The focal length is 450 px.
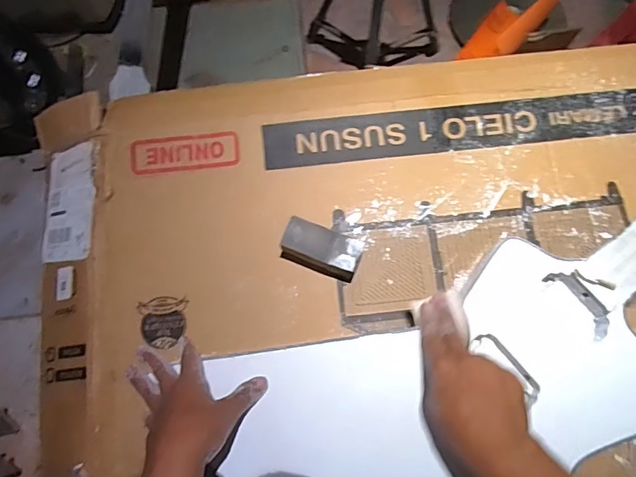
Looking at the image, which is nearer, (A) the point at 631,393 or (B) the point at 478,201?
(A) the point at 631,393

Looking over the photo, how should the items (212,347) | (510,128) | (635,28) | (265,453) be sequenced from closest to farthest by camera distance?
1. (265,453)
2. (212,347)
3. (510,128)
4. (635,28)

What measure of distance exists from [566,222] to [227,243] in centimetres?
41.5

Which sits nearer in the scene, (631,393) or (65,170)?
(631,393)

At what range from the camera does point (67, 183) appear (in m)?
0.59

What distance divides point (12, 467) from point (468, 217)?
937 mm

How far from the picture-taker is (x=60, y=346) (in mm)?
548

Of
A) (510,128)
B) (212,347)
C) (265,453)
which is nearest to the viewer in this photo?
(265,453)

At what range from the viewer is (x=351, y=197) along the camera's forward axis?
0.56 meters

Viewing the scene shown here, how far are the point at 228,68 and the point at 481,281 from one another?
0.89 meters

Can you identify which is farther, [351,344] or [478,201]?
[478,201]

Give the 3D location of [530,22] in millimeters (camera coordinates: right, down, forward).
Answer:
(477, -484, 1016)

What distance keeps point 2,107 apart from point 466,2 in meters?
1.09

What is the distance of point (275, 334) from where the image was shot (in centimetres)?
51.6

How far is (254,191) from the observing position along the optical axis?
1.818ft

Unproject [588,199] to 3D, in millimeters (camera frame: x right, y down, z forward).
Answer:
(334, -47, 552)

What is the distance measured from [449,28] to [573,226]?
2.564 feet

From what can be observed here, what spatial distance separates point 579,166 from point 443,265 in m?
0.22

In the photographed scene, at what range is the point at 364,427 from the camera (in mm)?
460

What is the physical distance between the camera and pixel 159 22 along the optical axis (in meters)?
1.16

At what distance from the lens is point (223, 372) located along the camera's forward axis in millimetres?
478

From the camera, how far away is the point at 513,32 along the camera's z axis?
0.98 meters

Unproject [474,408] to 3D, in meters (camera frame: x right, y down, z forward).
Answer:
(0.132, 0.144, 0.373)
